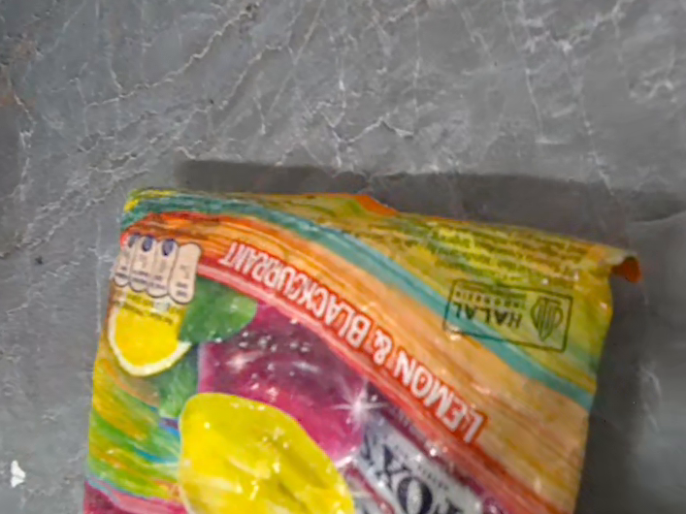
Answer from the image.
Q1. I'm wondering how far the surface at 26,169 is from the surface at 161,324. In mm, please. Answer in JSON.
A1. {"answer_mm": 132}

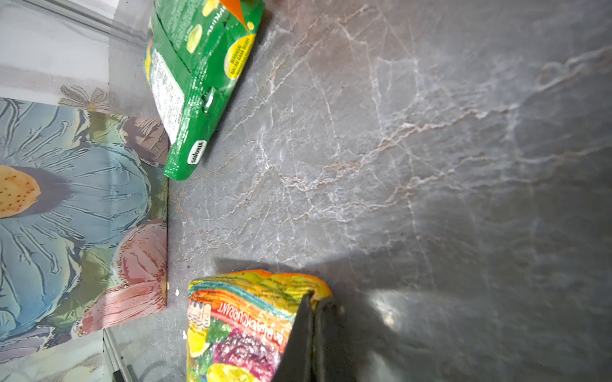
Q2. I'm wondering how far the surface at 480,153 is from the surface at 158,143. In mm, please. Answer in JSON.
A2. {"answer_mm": 284}

